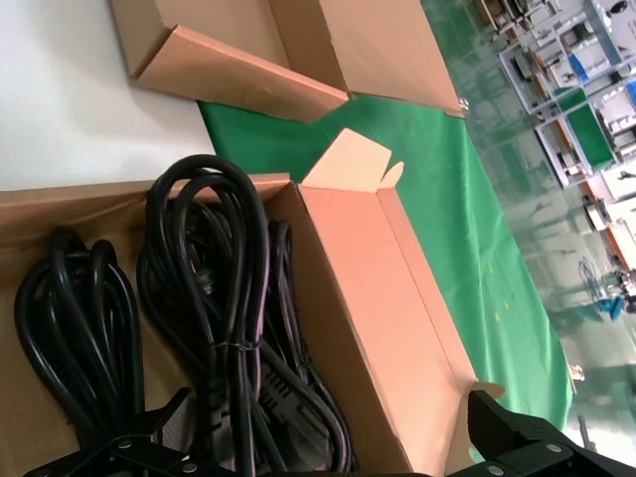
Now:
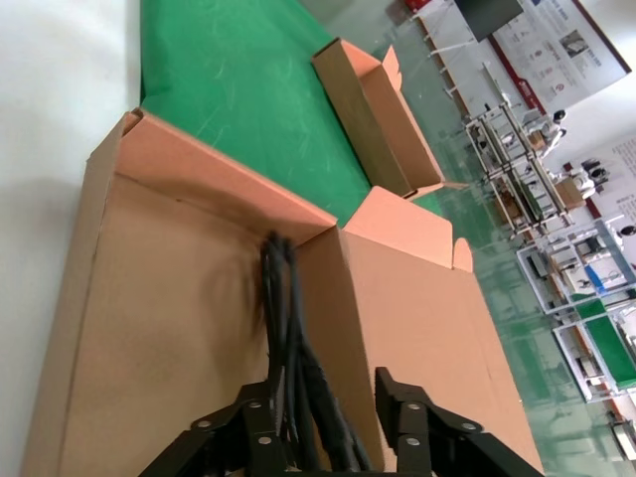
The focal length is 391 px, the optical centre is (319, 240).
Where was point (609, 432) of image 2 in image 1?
[583, 212]
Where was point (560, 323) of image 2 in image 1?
[543, 121]
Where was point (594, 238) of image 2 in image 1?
[582, 23]
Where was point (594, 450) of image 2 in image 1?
[569, 229]
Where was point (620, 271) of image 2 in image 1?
[605, 56]
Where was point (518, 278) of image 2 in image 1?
[502, 85]
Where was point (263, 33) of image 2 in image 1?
out of view
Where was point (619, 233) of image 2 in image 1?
[609, 12]
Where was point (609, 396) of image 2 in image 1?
[584, 178]
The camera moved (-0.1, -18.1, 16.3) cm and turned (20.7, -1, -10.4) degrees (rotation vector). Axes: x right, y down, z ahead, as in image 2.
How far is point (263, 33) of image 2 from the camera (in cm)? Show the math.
In image 1: out of view, so can't triangulate
Estimated depth: about 49.4 cm
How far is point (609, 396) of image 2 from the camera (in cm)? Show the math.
In image 1: (584, 178)
Lens distortion: small
Corrected for the turn = (584, 178) rotated by (-20.7, 1, 10.4) degrees = (597, 373)
Shift in y = 373 - 396 = -23 px
Pixels from centre = 373 - 240 = 133 px
Depth = (focal length * move down - pixels from centre * move ahead) / shift = (391 * (-18.1) - 133 * 16.3) / (-23) = (-7077.1 - 2167.9) / (-23) = -9245 / (-23) = 402.0 cm
